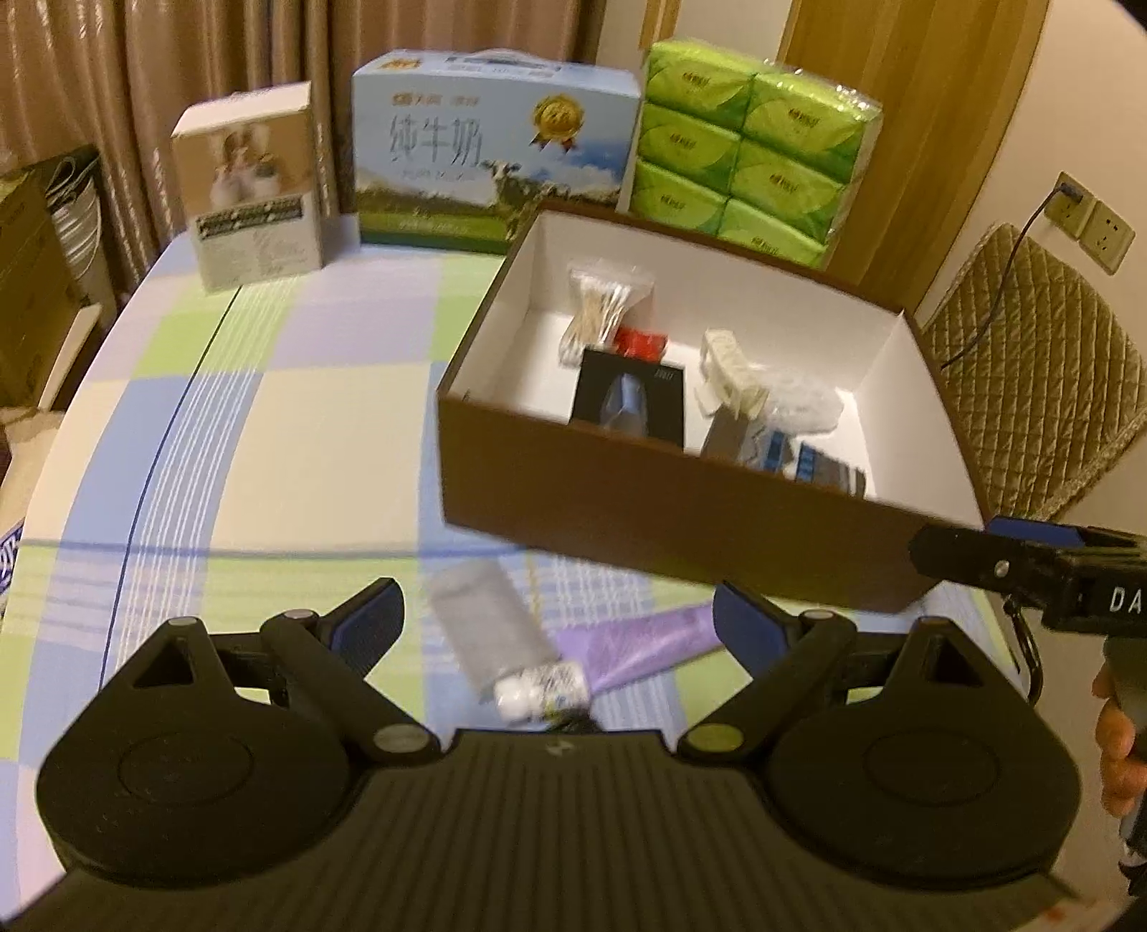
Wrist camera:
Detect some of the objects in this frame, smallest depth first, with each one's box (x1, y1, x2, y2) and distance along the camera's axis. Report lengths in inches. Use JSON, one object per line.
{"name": "white plastic bottle", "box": [494, 661, 591, 724], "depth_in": 10.1}
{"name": "brown cardboard box", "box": [437, 205, 985, 611], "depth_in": 10.9}
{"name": "purple tube", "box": [547, 604, 722, 695], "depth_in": 11.3}
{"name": "small black box", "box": [571, 349, 685, 448], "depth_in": 14.5}
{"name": "beige product box", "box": [173, 82, 322, 291], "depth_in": 14.5}
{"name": "green tissue pack", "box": [743, 65, 882, 183], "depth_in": 16.3}
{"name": "clear plastic bag", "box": [754, 366, 844, 435], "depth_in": 16.7}
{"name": "clear plastic bag", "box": [559, 260, 653, 368], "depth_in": 17.2}
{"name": "red packet", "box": [614, 326, 668, 363], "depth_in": 17.3}
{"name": "blue milk carton box", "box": [353, 49, 640, 253], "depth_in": 17.6}
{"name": "green tissue pack", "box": [645, 39, 762, 130], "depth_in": 18.4}
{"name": "green tissue pack", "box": [730, 140, 847, 243], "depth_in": 19.4}
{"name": "green tissue pack", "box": [637, 103, 740, 193], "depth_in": 21.2}
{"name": "green tissue pack", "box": [718, 199, 826, 267], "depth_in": 22.3}
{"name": "green tissue pack", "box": [631, 158, 728, 234], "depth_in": 24.0}

